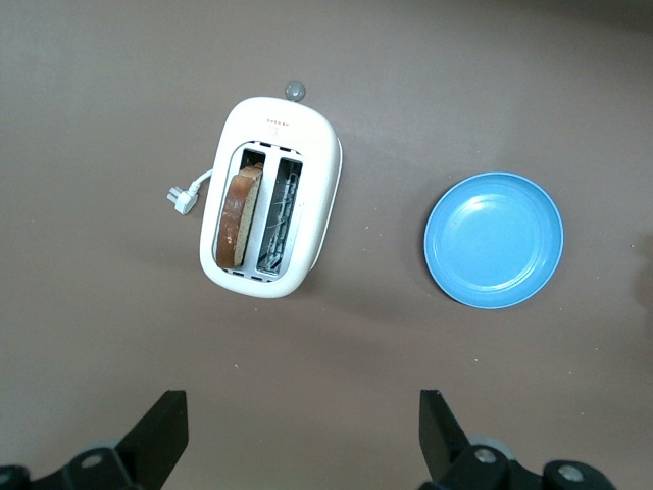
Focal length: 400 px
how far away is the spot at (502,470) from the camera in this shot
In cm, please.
Roughly 9.9 centimetres.
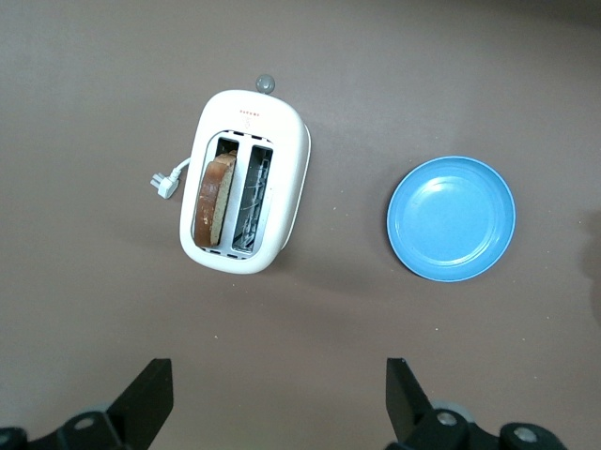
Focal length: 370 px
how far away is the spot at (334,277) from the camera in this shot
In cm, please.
Roughly 61.0 centimetres.
